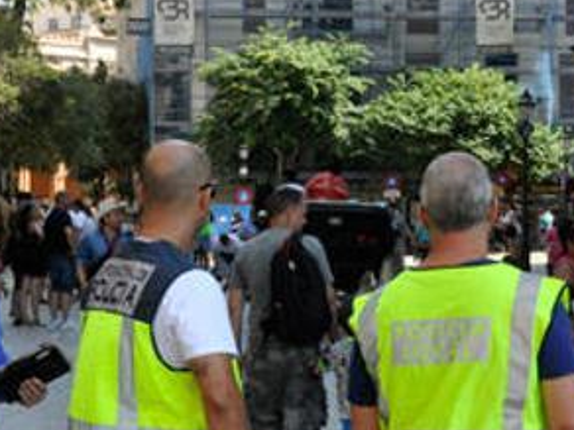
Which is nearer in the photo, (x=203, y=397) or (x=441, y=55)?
(x=203, y=397)

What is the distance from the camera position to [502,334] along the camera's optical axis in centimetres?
440

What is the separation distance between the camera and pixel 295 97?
5665 cm

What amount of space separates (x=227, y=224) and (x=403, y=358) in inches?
1429

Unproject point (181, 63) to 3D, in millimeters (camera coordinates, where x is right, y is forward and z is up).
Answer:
(-3433, 61830, 4936)

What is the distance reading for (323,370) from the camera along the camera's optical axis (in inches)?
389

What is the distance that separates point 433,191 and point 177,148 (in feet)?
2.36

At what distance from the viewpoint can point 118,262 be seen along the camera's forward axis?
481 cm

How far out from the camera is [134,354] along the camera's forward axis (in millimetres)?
4704

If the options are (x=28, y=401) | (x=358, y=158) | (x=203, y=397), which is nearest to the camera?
(x=203, y=397)

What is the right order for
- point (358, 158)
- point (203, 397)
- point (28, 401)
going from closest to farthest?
1. point (203, 397)
2. point (28, 401)
3. point (358, 158)

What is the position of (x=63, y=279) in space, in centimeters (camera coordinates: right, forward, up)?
(-301, 2548, -88)

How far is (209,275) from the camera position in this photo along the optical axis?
479 centimetres

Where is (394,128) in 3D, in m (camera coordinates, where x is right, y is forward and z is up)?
(3.33, 58.68, 2.68)

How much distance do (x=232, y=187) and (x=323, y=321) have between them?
5062cm

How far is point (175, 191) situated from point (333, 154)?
55.3m

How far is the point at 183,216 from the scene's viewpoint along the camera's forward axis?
484 cm

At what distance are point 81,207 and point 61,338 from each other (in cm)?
729

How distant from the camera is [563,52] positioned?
63.4m

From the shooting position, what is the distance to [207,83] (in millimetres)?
59916

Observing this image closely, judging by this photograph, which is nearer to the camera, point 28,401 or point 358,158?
point 28,401

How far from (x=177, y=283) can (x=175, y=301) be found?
0.05m
